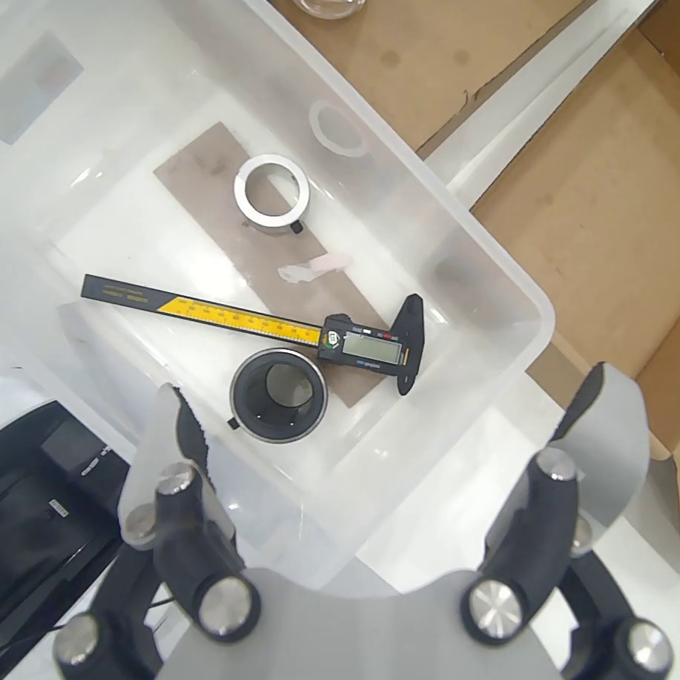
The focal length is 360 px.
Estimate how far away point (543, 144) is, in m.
0.277
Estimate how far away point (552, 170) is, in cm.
28.0
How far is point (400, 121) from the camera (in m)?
0.261
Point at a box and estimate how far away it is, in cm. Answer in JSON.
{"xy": [27, 186], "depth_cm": 22.4}
